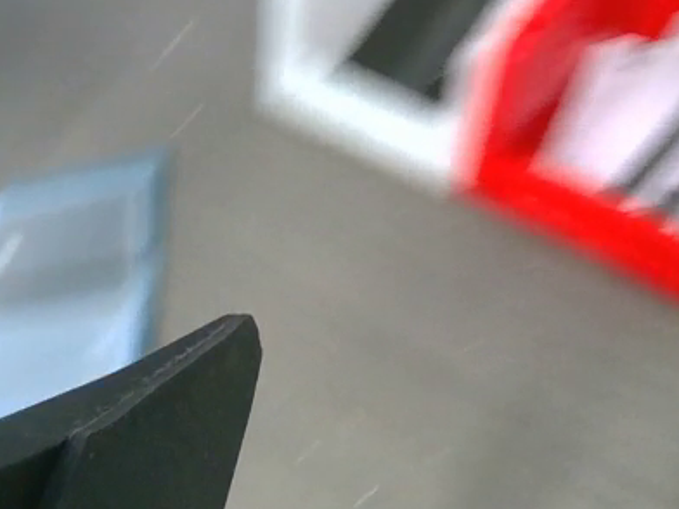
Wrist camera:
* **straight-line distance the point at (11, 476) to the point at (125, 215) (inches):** 14.6
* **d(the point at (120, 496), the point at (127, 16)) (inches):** 18.1
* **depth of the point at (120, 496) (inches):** 4.0
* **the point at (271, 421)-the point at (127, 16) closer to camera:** point at (271, 421)
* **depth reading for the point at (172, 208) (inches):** 17.0
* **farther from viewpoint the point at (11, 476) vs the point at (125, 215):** point at (125, 215)
